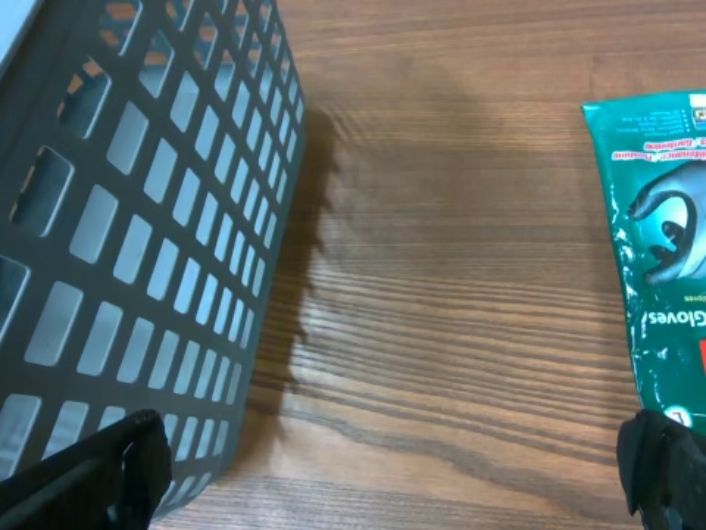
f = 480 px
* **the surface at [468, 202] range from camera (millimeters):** 383
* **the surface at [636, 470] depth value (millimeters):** 89
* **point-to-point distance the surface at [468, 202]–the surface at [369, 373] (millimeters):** 157
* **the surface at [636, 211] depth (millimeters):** 328
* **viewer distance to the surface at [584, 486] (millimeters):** 291
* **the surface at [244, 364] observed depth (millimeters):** 343
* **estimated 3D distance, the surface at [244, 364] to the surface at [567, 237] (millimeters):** 256
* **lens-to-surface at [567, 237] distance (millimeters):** 352
